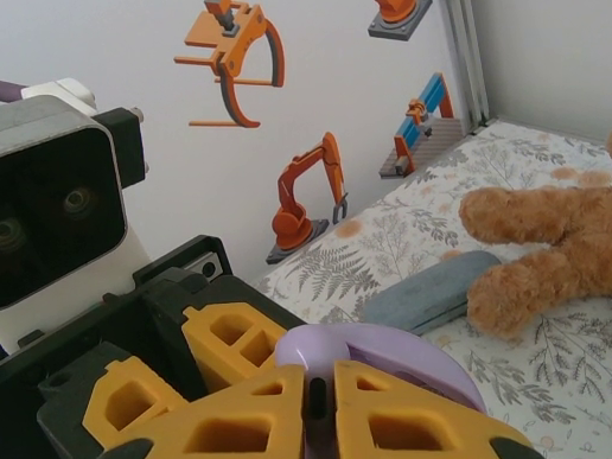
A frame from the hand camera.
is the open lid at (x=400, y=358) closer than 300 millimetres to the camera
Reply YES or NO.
YES
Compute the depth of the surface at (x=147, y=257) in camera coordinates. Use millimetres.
169 millimetres
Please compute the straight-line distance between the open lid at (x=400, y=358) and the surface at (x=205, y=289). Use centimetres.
7.2 centimetres
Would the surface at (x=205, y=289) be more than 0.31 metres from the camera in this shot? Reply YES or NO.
NO
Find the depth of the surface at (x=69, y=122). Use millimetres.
112 millimetres
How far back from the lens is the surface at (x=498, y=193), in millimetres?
472 millimetres
